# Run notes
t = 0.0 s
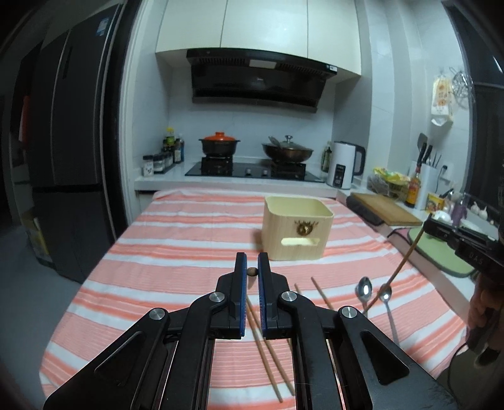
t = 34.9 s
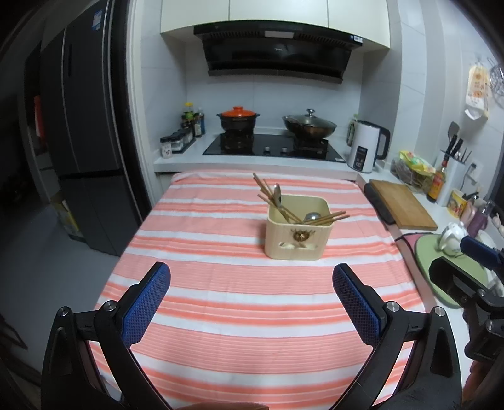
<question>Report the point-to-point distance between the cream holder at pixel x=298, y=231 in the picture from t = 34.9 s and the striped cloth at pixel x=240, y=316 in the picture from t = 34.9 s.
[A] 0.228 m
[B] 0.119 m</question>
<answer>[A]</answer>
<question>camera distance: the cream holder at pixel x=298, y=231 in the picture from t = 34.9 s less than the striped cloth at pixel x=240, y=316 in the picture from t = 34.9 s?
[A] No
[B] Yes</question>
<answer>[A]</answer>
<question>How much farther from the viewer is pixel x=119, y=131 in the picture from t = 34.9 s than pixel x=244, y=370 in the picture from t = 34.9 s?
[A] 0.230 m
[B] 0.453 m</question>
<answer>[B]</answer>
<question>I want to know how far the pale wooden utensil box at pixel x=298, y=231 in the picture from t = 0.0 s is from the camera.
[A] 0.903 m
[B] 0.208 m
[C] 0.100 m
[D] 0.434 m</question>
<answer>[D]</answer>
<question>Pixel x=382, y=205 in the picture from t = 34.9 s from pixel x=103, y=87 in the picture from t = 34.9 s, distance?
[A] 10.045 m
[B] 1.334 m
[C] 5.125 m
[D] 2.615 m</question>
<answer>[B]</answer>
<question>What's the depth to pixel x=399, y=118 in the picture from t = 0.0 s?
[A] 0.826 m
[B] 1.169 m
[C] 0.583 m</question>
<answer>[A]</answer>
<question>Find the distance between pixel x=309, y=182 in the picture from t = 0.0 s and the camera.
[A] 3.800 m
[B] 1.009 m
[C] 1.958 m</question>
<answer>[B]</answer>
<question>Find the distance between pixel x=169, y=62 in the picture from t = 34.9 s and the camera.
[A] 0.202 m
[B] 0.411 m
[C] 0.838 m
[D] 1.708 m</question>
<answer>[C]</answer>
